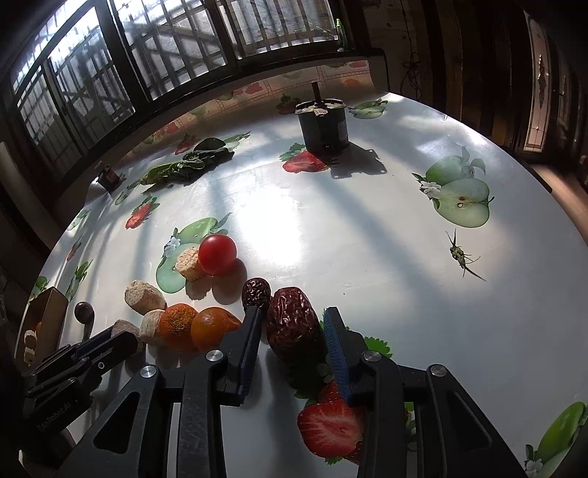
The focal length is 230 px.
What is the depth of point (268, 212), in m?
0.205
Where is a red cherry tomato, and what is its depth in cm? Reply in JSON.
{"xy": [217, 251], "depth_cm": 15.6}
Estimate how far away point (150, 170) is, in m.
0.332
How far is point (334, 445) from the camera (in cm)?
8.1
